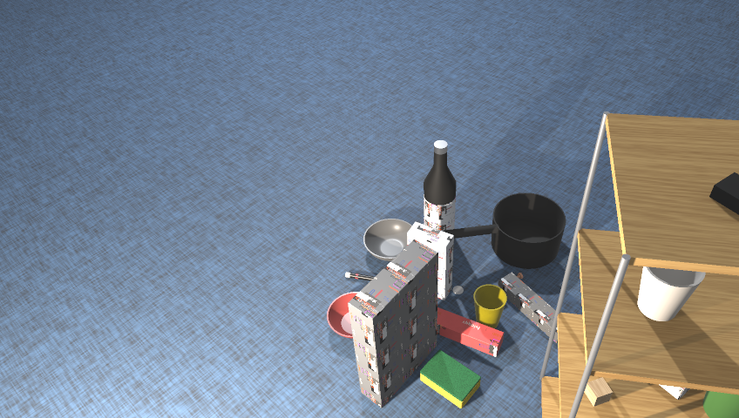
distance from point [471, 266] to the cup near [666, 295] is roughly 0.73 metres
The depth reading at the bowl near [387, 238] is 1.57 metres.
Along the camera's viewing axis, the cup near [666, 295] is 0.78 metres out.
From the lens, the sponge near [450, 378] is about 1.24 metres away.
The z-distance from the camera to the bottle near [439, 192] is 1.41 metres.
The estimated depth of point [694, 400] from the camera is 0.97 metres.
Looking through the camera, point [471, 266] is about 1.49 metres away.
